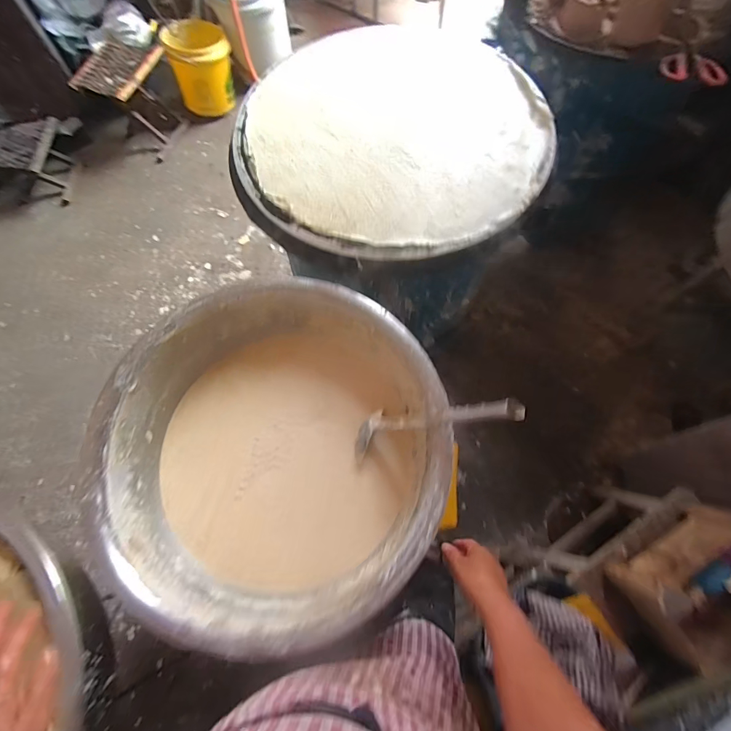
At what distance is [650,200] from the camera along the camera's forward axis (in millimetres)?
1547

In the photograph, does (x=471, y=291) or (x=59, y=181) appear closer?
(x=471, y=291)

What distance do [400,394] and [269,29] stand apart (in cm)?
189.9

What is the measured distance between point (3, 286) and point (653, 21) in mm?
2217

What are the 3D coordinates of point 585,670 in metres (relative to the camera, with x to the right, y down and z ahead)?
(0.374, 0.519, 0.650)

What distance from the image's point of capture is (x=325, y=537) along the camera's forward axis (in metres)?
0.65

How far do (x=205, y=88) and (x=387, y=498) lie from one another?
5.970 ft

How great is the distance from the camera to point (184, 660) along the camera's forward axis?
3.427 ft

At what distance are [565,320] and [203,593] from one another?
4.596 ft

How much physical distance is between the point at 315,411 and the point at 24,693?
0.49 meters

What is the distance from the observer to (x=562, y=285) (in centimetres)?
144.1

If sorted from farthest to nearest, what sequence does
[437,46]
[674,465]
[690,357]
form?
1. [690,357]
2. [674,465]
3. [437,46]

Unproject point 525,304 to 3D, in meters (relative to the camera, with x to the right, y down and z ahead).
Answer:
(0.620, -0.237, 1.478)

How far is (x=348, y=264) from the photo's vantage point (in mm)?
648

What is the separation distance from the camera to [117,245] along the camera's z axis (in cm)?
157.1

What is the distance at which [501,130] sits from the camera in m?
0.74

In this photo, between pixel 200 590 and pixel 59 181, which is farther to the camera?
pixel 59 181

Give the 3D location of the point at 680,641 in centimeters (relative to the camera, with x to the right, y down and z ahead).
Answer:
(55.8, 48.9, 67.7)

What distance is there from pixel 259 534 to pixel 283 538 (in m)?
0.04

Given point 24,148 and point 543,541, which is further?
point 24,148

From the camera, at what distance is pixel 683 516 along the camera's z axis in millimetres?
817

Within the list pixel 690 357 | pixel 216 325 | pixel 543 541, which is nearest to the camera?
pixel 216 325

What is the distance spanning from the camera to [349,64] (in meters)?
0.83
